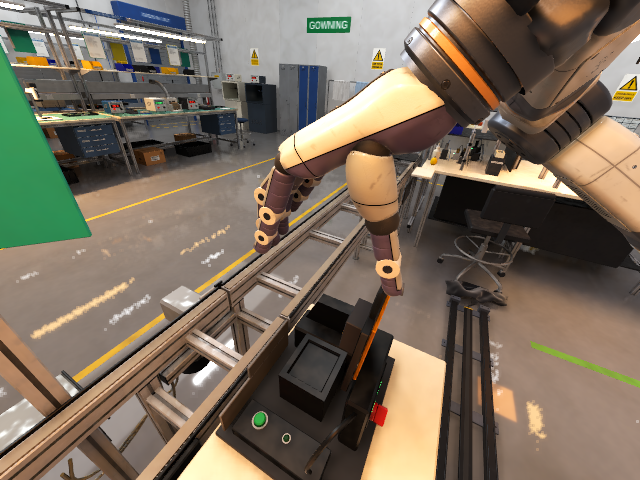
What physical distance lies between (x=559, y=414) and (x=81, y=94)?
619.7 centimetres

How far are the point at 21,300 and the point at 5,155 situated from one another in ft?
7.709

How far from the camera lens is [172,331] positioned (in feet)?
2.293

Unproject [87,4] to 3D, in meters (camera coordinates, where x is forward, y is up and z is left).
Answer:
(5.926, 5.486, 5.416)

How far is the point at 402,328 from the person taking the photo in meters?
1.816

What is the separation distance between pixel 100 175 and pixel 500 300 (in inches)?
214.84

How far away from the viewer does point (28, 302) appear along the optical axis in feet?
5.927

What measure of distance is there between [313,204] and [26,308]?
9.219 ft

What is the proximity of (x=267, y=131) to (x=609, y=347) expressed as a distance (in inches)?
319.35

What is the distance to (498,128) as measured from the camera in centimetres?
34.3

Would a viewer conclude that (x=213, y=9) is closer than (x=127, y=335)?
No

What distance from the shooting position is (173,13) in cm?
754.8

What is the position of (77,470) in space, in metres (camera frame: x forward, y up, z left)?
(1.076, -0.975, 1.026)

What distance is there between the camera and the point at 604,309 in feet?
6.926

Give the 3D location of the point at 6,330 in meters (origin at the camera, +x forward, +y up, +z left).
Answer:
(0.423, -0.151, 0.522)

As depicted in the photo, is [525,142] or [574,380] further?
[574,380]

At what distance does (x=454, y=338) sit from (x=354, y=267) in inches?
38.41

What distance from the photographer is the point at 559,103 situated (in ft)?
0.797

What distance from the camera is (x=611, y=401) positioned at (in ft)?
4.804

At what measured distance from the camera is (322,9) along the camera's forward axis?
6188 mm

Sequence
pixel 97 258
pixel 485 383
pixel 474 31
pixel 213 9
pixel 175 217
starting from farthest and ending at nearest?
pixel 213 9 > pixel 175 217 > pixel 97 258 > pixel 485 383 > pixel 474 31

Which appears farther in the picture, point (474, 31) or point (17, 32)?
point (17, 32)

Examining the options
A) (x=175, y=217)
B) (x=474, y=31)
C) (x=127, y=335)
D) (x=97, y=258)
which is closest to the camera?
(x=474, y=31)
